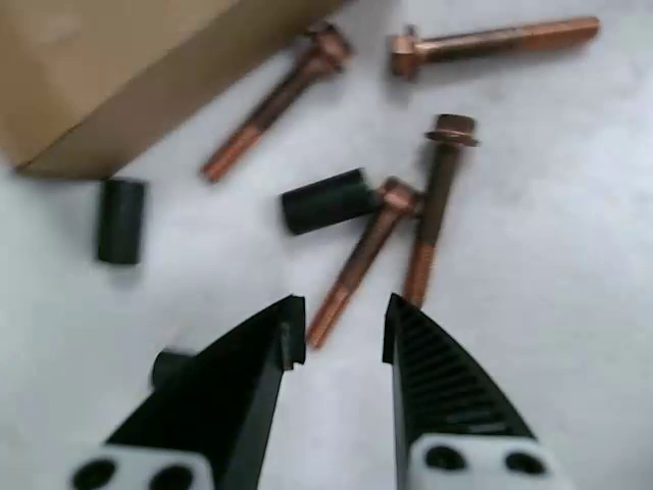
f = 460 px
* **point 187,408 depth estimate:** 4 inches
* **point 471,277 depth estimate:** 7 inches
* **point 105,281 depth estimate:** 8 inches
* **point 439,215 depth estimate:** 7 inches
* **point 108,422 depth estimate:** 8 inches
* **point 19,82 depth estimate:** 7 inches
